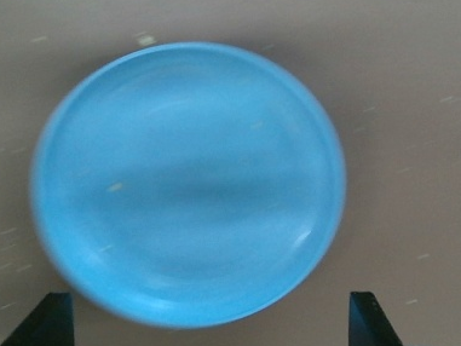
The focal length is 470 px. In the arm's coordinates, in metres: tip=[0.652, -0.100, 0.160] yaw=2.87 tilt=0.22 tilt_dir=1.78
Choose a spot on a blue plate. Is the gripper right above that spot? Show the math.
Blue plate: pixel (188, 177)
Going straight down, the gripper lands at: (202, 151)
Gap right in the picture ≈ -0.010 m
Gap up in the picture ≈ -0.018 m
Picture right, in the arm's axes = (cos(yaw), sin(yaw)) = (cos(2.87), sin(2.87)) = (-0.963, 0.268)
Picture up, in the arm's axes = (-sin(yaw), cos(yaw)) = (-0.268, -0.963)
Move = gap right · picture right + gap up · picture up = -0.010 · (-0.963, 0.268) + (-0.018) · (-0.268, -0.963) = (0.014, 0.015) m
Target = tip + move = (0.652, -0.100) + (0.014, 0.015) = (0.666, -0.085) m
Length of the move = √(0.014² + 0.015²) = 0.021 m
Lined up (within 0.02 m)? 0.021 ≥ 0.02, so no
